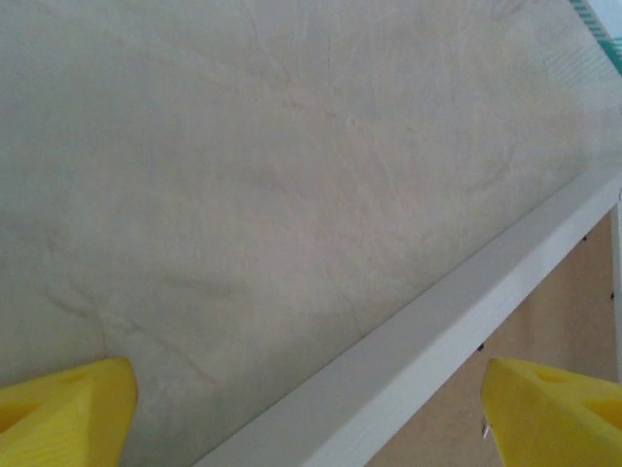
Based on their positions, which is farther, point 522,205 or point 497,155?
point 522,205

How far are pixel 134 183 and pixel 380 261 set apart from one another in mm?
93

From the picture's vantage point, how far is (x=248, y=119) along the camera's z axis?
0.110 meters

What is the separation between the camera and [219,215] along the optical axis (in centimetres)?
10.6

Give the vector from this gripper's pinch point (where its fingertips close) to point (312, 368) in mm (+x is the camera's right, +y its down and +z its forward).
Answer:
(2, 10, 38)

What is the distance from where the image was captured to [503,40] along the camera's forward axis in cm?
20.3

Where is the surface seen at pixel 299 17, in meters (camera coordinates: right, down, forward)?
(-0.002, -0.068, 0.120)

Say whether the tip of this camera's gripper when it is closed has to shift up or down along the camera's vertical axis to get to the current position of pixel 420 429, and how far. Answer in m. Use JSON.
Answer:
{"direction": "down", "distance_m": 0.051}

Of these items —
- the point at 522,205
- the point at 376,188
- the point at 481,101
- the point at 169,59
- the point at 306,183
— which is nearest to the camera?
the point at 169,59

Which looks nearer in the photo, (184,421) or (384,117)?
(184,421)

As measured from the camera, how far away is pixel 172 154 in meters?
0.097

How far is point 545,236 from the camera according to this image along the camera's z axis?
190 millimetres

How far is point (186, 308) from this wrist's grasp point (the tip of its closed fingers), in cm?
3.7

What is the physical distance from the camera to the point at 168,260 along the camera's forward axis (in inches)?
3.86

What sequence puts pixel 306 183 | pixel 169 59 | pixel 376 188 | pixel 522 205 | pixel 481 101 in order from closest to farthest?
pixel 169 59 → pixel 306 183 → pixel 376 188 → pixel 481 101 → pixel 522 205

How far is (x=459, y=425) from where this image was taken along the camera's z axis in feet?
0.619

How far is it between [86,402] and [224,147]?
69 millimetres

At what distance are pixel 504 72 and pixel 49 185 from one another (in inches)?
8.63

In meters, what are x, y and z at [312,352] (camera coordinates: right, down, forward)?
(0.002, 0.040, 0.130)

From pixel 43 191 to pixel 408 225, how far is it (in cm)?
12.6

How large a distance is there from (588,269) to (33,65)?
0.362m

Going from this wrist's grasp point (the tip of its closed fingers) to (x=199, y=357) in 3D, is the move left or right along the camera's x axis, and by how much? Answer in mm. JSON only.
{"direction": "left", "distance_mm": 30}

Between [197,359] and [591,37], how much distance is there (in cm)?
35.7

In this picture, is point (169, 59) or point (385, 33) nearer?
point (169, 59)

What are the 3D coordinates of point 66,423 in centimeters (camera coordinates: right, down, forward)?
(-4.3, 3.4, 6.8)

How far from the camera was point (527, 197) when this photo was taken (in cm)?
22.8

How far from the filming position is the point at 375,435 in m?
0.103
